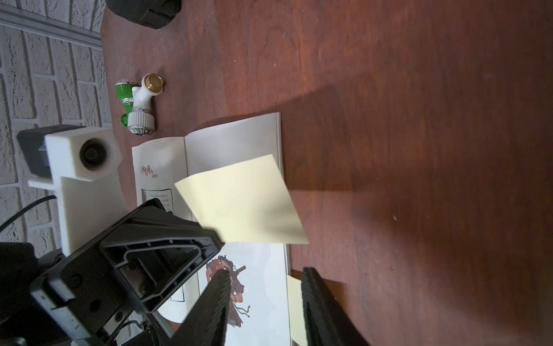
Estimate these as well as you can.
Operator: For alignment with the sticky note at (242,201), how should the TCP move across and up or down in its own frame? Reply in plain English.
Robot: 0.017 m left and 0.016 m up in the tool frame.
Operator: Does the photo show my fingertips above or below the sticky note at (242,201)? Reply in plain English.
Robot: The fingertips appear below the sticky note at (242,201) in the photo.
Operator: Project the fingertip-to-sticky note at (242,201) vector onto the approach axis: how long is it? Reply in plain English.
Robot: 0.040 m forward.
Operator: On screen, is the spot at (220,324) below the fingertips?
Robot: Yes.
